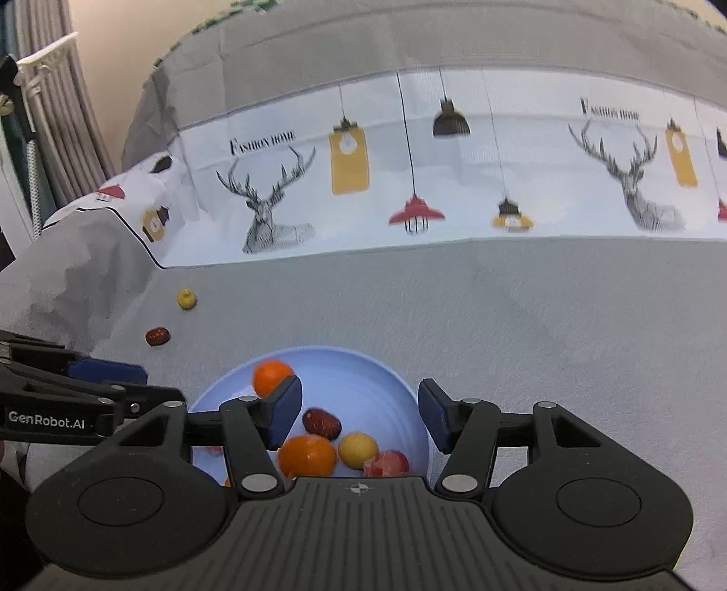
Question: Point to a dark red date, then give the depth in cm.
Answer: (157,337), 36.4 centimetres

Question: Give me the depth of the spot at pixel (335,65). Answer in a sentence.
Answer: It's about 46.5 centimetres away.

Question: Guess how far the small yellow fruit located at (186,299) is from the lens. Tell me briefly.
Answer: 41.2 centimetres or so.

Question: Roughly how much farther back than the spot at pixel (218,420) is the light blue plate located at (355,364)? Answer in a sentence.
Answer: That's about 18.7 centimetres.

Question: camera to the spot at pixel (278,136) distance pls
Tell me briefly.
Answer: About 52.8 centimetres.

